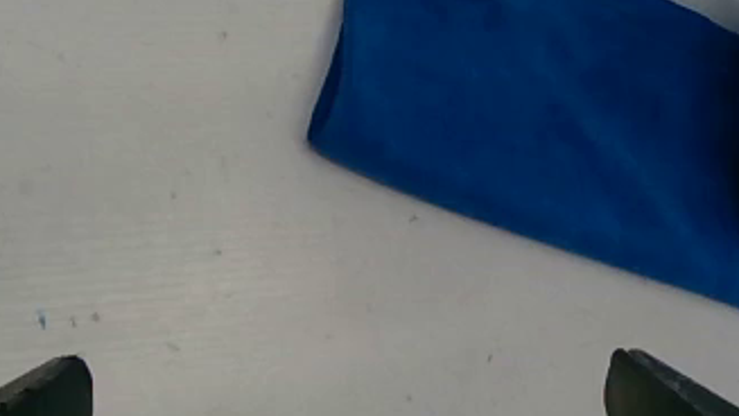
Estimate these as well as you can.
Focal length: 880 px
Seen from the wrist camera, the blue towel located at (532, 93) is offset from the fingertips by 0.07m to the right.
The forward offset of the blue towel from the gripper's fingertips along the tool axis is 0.25m.
